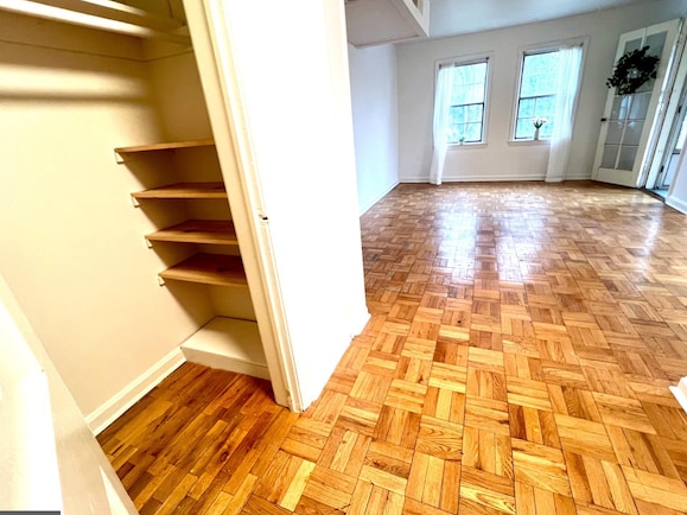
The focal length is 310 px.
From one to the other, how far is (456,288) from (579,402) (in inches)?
40.4

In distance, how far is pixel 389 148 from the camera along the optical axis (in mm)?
5451

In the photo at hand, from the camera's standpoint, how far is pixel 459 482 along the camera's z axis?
3.36 feet

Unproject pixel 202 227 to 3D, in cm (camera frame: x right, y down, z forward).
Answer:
(-71, -15, 158)

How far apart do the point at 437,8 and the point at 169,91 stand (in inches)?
149

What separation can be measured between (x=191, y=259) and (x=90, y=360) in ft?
2.07

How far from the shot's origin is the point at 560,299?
6.47 ft

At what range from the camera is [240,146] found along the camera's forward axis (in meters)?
0.97

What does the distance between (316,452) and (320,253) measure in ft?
2.54

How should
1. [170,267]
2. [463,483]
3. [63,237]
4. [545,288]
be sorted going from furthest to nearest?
[545,288] > [170,267] > [63,237] > [463,483]

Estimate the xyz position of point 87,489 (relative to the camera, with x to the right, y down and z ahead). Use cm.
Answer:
(-30, 27, 37)

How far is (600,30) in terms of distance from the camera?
14.5 feet

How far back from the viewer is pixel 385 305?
2083mm

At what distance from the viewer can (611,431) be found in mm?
1141

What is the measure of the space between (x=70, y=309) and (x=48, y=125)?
69 centimetres

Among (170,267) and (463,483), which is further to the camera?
(170,267)

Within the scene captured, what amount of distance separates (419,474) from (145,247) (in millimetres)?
1518

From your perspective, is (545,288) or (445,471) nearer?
(445,471)

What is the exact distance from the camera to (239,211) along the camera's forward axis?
1077 millimetres

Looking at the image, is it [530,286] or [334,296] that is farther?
[530,286]

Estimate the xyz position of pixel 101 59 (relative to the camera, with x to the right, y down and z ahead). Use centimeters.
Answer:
(-99, -81, 129)

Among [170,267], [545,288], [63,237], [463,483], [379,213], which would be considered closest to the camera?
[463,483]

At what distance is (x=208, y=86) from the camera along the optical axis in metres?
0.94
